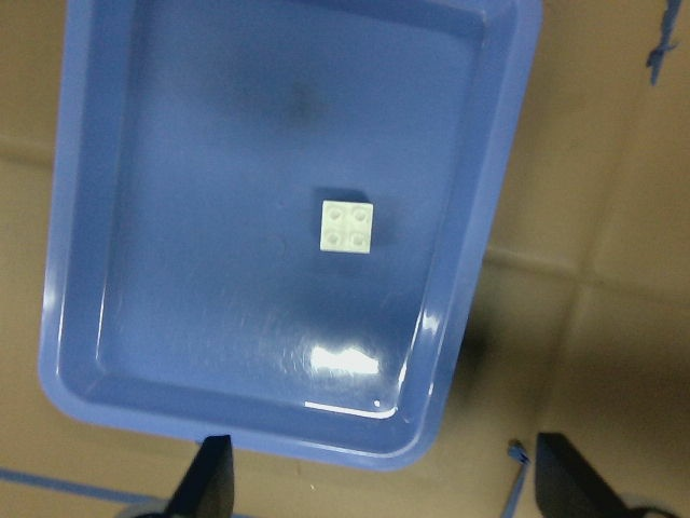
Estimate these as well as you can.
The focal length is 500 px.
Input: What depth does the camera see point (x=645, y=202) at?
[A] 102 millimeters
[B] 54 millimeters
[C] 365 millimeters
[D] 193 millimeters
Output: C
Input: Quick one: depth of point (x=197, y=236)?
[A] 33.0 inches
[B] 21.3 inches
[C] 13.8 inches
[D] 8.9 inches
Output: C
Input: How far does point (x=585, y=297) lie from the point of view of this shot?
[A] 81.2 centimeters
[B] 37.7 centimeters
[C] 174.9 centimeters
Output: B
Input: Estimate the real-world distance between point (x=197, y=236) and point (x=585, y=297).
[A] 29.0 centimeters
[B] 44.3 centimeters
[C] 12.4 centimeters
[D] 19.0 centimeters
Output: A
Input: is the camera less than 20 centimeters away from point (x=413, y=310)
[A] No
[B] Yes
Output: A
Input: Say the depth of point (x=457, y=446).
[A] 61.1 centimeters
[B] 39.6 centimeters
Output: B
